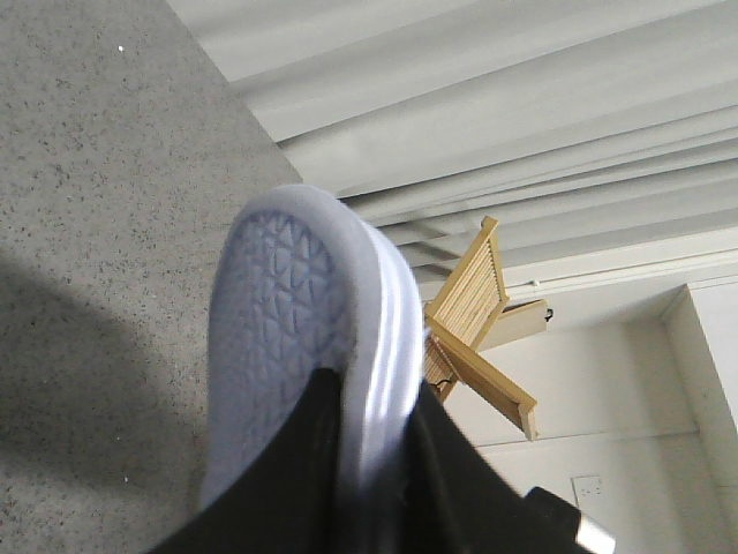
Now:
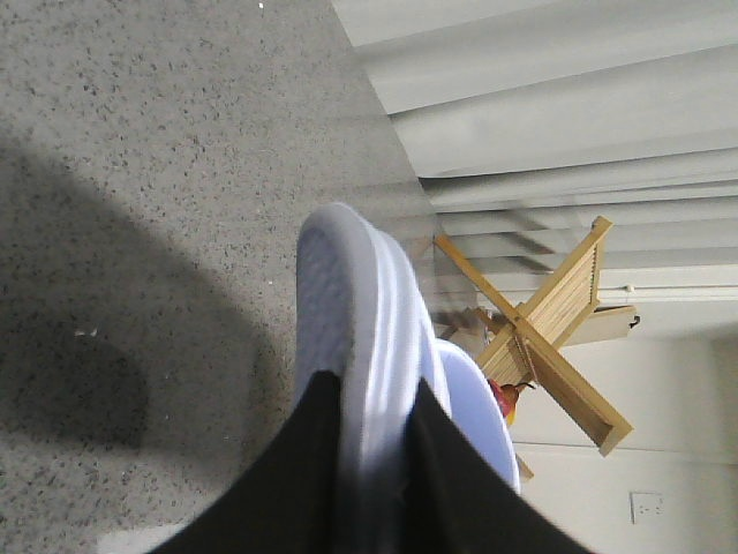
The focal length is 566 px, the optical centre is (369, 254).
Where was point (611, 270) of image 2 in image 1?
[513, 267]
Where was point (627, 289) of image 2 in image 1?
[533, 283]
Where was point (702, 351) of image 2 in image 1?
[616, 334]
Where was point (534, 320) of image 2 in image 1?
[444, 320]
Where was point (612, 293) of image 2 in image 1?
[520, 289]
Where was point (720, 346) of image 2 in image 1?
[632, 327]
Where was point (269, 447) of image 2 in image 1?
on the gripper
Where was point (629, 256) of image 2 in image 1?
[526, 252]
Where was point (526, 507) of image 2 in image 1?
on the gripper
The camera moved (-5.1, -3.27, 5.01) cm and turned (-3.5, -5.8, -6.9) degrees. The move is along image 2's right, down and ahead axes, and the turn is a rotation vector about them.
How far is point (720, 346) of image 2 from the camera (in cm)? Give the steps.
In image 1: (632, 327)
Lens distortion: small
With the camera's turn undone = (632, 327) rotated by (3.5, 5.8, 6.9) degrees = (693, 331)
Disparity in x = 693 - 720 = -27 px
Pixels from centre = 693 - 369 = 324 px
Depth = (focal length * move right - pixels from centre * move ahead) / disparity = (566 * (-5.1) - 324 * 5.01) / (-27) = (-2886.6 - 1623.24) / (-27) = -4509.84 / (-27) = 167.0 cm
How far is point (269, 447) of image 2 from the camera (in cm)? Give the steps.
In image 1: it moves with the camera, so can't triangulate
Depth: about 8.4 cm
